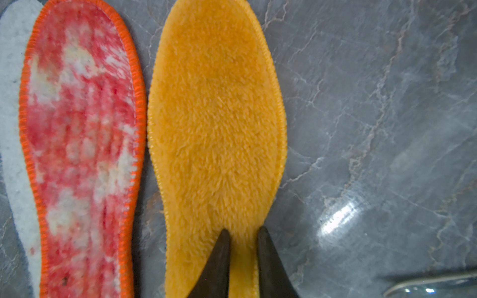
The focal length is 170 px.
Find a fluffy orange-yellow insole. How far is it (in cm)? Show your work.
Pixel: (217, 122)
Endpoints: (149, 149), (286, 149)
Apparent size = 286 − 149 = 137 px
Actual size ≈ 7.9 cm
Depth = focal length × actual size / apparent size = 170 × 7.9 / 137 = 9.8 cm
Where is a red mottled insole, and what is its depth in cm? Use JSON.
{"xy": [82, 129], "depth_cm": 11.0}
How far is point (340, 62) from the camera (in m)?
0.086
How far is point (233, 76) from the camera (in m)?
0.094
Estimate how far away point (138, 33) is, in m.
0.110
